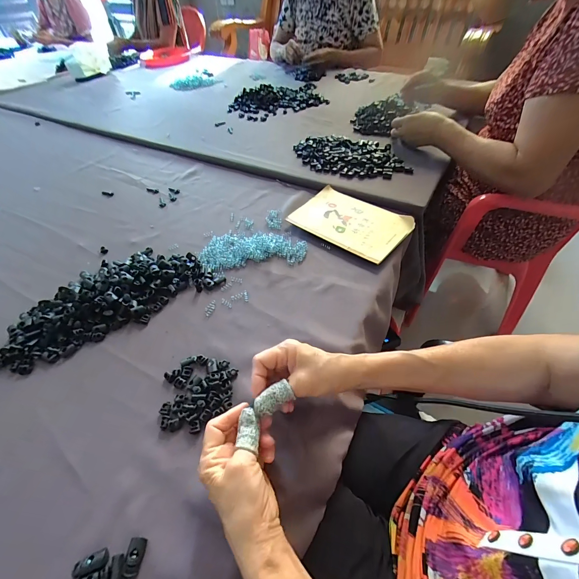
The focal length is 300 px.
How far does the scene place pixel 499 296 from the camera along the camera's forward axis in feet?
4.261

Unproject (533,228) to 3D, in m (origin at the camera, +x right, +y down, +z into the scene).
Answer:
(0.568, -0.143, 0.690)

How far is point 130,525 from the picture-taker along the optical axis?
0.949ft

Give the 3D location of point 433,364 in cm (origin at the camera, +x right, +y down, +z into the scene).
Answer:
(15.8, 8.2, 32.5)

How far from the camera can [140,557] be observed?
0.273 meters

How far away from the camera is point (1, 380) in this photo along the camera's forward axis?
0.405 metres

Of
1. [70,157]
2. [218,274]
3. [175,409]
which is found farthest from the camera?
[70,157]

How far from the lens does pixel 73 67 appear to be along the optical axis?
1423 millimetres

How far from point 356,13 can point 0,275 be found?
1.610m

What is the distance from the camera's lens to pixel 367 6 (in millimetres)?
1163

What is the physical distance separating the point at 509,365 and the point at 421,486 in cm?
16.1

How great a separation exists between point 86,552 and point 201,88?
4.927 ft

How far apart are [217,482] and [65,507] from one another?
0.593 feet

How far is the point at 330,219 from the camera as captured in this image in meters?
0.587

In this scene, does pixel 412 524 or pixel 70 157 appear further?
pixel 70 157

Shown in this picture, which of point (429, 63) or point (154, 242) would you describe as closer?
point (154, 242)

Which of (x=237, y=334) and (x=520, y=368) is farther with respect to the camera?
(x=237, y=334)

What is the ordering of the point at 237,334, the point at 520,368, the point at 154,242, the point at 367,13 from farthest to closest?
the point at 367,13, the point at 154,242, the point at 237,334, the point at 520,368

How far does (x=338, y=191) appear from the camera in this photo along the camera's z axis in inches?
25.30

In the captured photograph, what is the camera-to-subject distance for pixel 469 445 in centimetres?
33.5

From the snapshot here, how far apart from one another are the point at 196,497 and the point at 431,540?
228 mm

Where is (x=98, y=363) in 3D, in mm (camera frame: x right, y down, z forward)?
(-267, 104, 414)

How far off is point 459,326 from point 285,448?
4.703ft
